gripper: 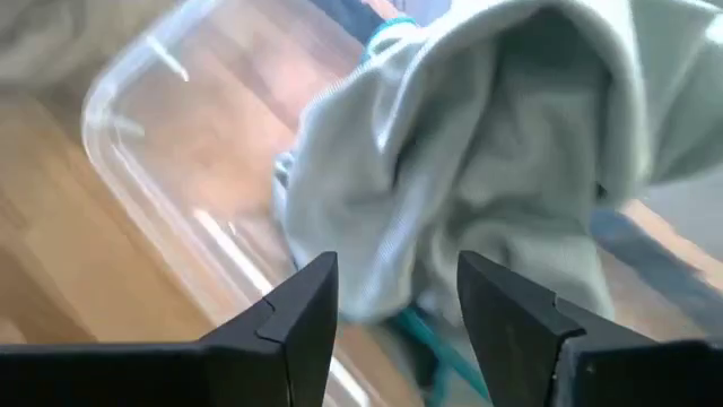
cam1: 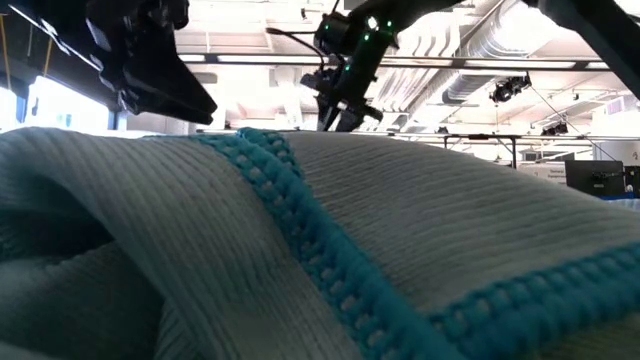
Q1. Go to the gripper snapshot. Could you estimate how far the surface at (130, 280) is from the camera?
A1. 28.7 centimetres

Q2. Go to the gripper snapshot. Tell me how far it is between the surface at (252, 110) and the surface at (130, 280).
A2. 16.8 centimetres

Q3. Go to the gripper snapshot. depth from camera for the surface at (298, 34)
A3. 31.7 centimetres

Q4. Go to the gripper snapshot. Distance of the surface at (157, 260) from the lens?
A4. 28.9 centimetres

